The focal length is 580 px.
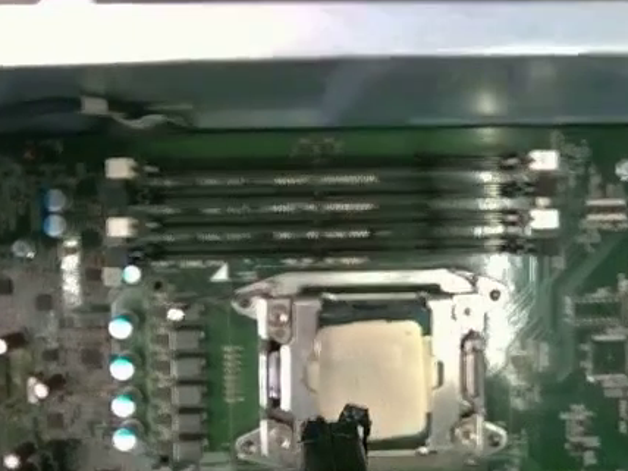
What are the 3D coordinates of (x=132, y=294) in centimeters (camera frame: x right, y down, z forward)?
(-6.8, 2.2, 21.8)

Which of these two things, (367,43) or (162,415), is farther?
(162,415)

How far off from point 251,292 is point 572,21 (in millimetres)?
167

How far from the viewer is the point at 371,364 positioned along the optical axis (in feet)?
0.708

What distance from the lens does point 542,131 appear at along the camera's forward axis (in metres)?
0.222

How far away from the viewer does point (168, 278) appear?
21.8 cm

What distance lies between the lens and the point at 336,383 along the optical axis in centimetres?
21.6

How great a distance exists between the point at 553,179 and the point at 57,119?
0.172 metres

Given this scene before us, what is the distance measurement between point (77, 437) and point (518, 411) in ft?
0.558

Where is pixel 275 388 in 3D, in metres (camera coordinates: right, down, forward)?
(-0.015, 0.057, 0.218)

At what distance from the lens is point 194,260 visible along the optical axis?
218 millimetres

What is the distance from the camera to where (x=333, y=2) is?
6.7 cm

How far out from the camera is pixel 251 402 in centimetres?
22.3

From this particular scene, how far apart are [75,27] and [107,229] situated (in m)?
0.142

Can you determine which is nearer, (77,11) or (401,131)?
(77,11)

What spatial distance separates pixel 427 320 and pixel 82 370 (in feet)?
0.431

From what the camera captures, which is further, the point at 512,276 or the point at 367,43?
the point at 512,276

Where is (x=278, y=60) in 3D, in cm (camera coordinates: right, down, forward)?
(-0.4, -2.1, 6.8)

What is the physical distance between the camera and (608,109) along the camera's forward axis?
0.196 metres

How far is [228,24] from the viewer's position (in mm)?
67

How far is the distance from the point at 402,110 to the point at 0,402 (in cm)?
18.2
